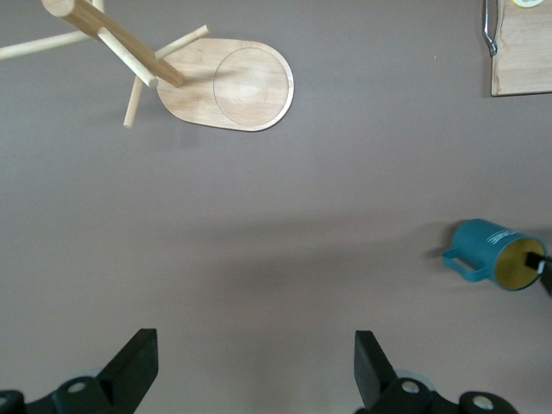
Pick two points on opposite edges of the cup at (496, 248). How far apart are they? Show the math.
Physical size ≈ 8.1 cm
Endpoints: (486, 278), (504, 227)
Size in the image = √((504 − 486)² + (278 − 227)²) = 54 px
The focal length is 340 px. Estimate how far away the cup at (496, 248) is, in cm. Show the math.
Distance = focal length × physical size / size in the image = 340 × 8.1 / 54 = 51.0 cm
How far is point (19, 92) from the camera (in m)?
0.55
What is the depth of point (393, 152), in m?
0.55
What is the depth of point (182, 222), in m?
0.58
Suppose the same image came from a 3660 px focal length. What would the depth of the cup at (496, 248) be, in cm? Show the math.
Distance = focal length × physical size / size in the image = 3660 × 8.1 / 54 = 549.0 cm
